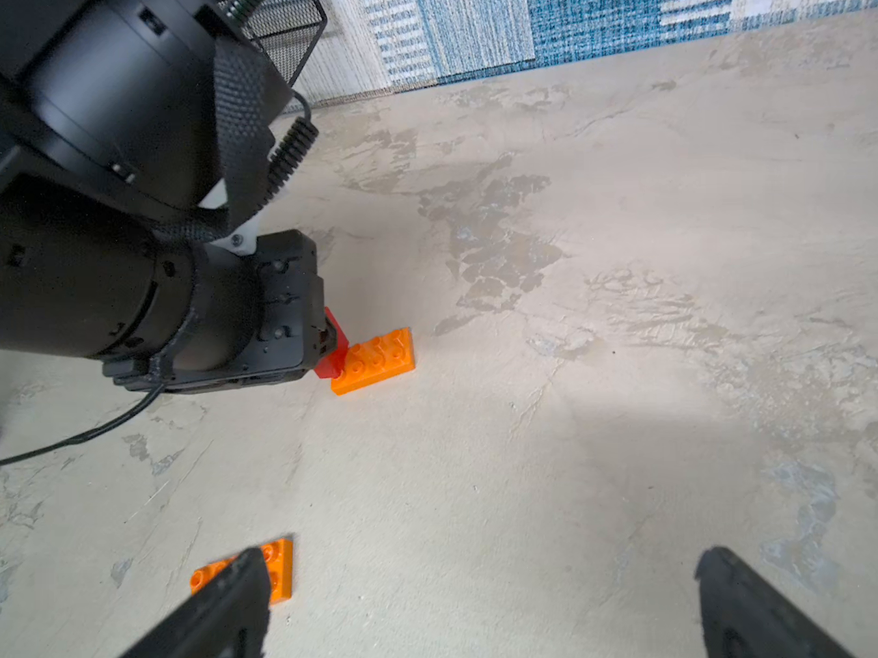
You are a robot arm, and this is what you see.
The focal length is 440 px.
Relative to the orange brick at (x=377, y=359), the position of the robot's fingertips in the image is lower.
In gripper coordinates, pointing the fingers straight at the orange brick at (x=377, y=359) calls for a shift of 83 millimetres to the left and 77 millimetres down.
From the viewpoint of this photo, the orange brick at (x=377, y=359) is 328 millimetres away.
